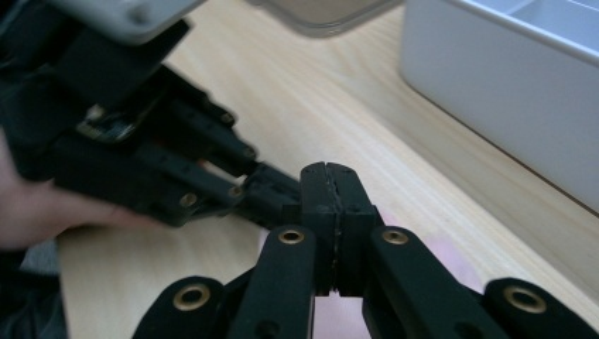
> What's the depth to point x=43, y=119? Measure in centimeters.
Approx. 10.3 cm.
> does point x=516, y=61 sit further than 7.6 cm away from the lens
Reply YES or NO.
YES.
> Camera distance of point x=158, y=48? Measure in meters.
Approx. 0.101 m.
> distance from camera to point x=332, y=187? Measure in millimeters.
Approx. 94 mm.
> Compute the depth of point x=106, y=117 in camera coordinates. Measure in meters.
Approx. 0.111 m.
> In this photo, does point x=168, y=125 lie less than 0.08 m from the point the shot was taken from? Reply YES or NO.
NO.
